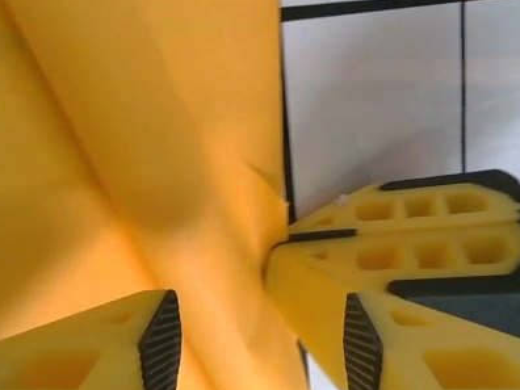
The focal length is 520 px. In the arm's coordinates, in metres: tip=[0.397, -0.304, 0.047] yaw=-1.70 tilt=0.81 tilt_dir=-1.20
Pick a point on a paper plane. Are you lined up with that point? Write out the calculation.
Paper plane: at (36, 163)
Going straight down, the gripper lands at: (170, 268)
Offset right in the picture ≈ -0.026 m
Offset up in the picture ≈ 0.026 m
Picture right, in the arm's axes = (cos(yaw), sin(yaw)) = (cos(-1.70), sin(-1.70)) = (-0.129, -0.992)
Picture up, in the arm's axes = (-sin(yaw), cos(yaw)) = (0.992, -0.129)
Move = offset right × picture right + offset up × picture up = -0.026 × (-0.129, -0.992) + 0.026 × (0.992, -0.129) = (0.029, 0.022) m
Target = tip + move = (0.397, -0.304) + (0.029, 0.022) = (0.426, -0.282) m
Length of the move = √(0.029² + 0.022²) = 0.036 m
Lined up (within 0.02 m)? 0.036 ≥ 0.02, so no
